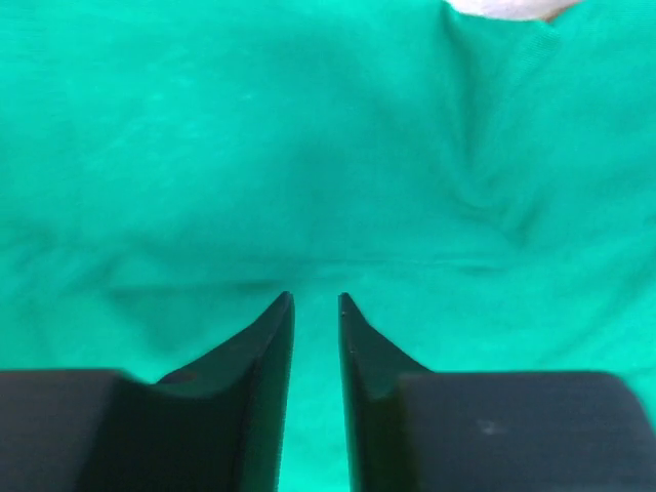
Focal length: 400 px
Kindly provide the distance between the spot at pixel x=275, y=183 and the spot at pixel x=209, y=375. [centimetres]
Approximately 10.3 centimetres
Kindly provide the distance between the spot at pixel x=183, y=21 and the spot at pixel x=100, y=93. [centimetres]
Approximately 3.8 centimetres
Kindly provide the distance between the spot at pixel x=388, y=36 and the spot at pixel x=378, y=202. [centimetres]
Approximately 6.7 centimetres
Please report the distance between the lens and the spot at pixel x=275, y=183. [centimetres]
Approximately 16.4 centimetres
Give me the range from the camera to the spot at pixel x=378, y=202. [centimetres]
Approximately 18.0 centimetres
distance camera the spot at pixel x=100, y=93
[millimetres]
Approximately 138 millimetres
